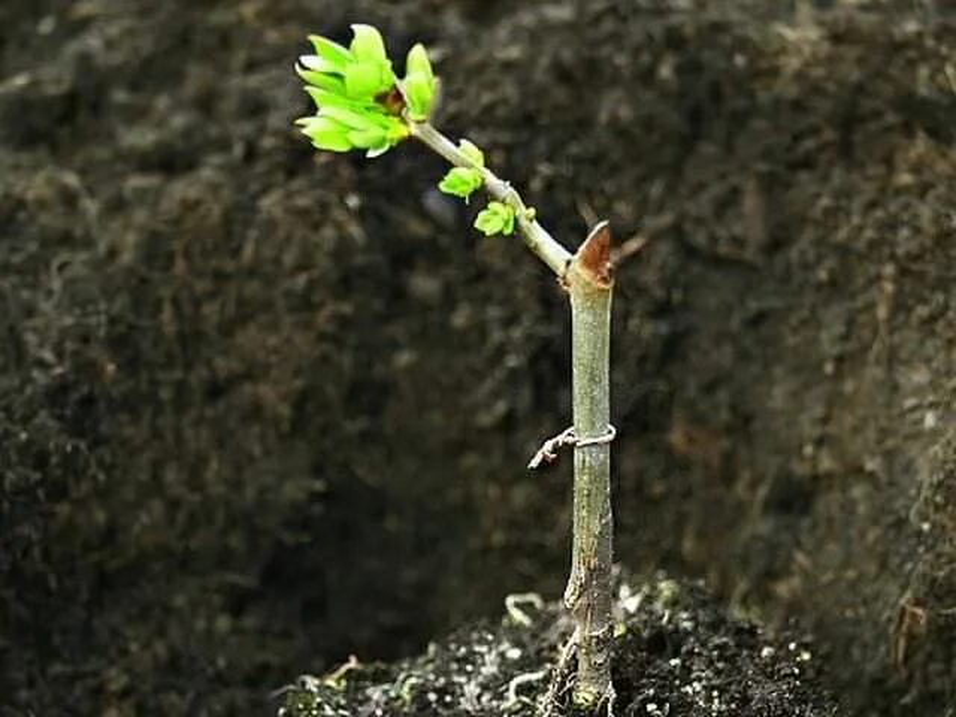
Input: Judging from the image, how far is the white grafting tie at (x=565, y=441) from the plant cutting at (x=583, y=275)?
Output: 3.9 centimeters
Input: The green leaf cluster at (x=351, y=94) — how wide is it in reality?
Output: 2.9 centimeters
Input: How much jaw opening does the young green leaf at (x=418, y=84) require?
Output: 0.8 centimeters
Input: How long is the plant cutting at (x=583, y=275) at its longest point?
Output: 16.0 centimeters
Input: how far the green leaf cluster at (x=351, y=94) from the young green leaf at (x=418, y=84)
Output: 1.7 centimeters
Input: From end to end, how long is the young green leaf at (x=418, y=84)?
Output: 1.7 centimeters
